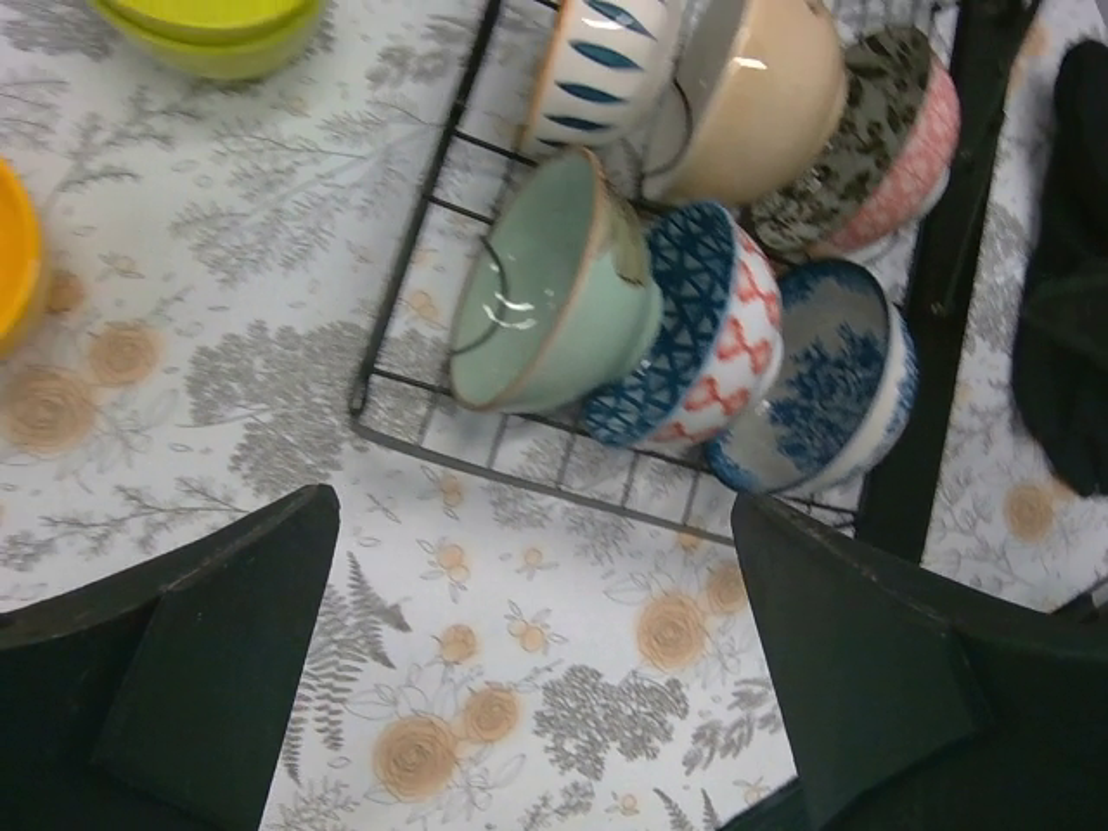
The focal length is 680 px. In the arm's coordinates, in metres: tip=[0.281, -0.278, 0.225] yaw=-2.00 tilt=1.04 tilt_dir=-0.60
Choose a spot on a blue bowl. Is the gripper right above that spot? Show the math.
Blue bowl: pixel (689, 385)
Going straight down, the gripper lands at: (427, 508)
Offset right in the picture ~ 0.085 m
Offset up in the picture ~ 0.047 m
Picture right, in the arm's axes = (cos(yaw), sin(yaw)) = (cos(-2.00), sin(-2.00)) = (-0.416, -0.909)
Picture up, in the arm's axes = (-sin(yaw), cos(yaw)) = (0.909, -0.416)
Move = offset right * picture right + offset up * picture up = 0.085 * (-0.416, -0.909) + 0.047 * (0.909, -0.416) = (0.007, -0.097) m
New position = tip + move = (0.281, -0.278) + (0.007, -0.097) = (0.288, -0.375) m
Distance to move = sqrt(0.007**2 + (-0.097)**2) = 0.097 m
Lined up (within 0.02 m)? 0.097 >= 0.02, so no
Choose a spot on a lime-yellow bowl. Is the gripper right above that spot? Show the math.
Lime-yellow bowl: pixel (251, 59)
Going straight down, the gripper lands at: (427, 508)
Offset right in the picture ~ -0.089 m
Offset up in the picture ~ 0.194 m
Picture right, in the arm's axes = (cos(yaw), sin(yaw)) = (cos(-2.00), sin(-2.00)) = (-0.416, -0.909)
Picture up, in the arm's axes = (-sin(yaw), cos(yaw)) = (0.909, -0.416)
Move = offset right * picture right + offset up * picture up = -0.089 * (-0.416, -0.909) + 0.194 * (0.909, -0.416) = (0.213, 0.000) m
New position = tip + move = (0.281, -0.278) + (0.213, 0.000) = (0.494, -0.278) m
Distance to move = sqrt(0.213**2 + 0.000**2) = 0.213 m
Lined up (within 0.02 m)? 0.213 >= 0.02, so no
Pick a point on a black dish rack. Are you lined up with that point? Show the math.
Black dish rack: pixel (975, 33)
Going straight down, the gripper lands at: (427, 508)
Offset right in the picture ~ 0.312 m
Offset up in the picture ~ 0.285 m
Picture right, in the arm's axes = (cos(yaw), sin(yaw)) = (cos(-2.00), sin(-2.00)) = (-0.416, -0.909)
Picture up, in the arm's axes = (-sin(yaw), cos(yaw)) = (0.909, -0.416)
Move = offset right * picture right + offset up * picture up = 0.312 * (-0.416, -0.909) + 0.285 * (0.909, -0.416) = (0.129, -0.402) m
New position = tip + move = (0.281, -0.278) + (0.129, -0.402) = (0.410, -0.680) m
Distance to move = sqrt(0.129**2 + (-0.402)**2) = 0.422 m
Lined up (within 0.02 m)? 0.422 >= 0.02, so no
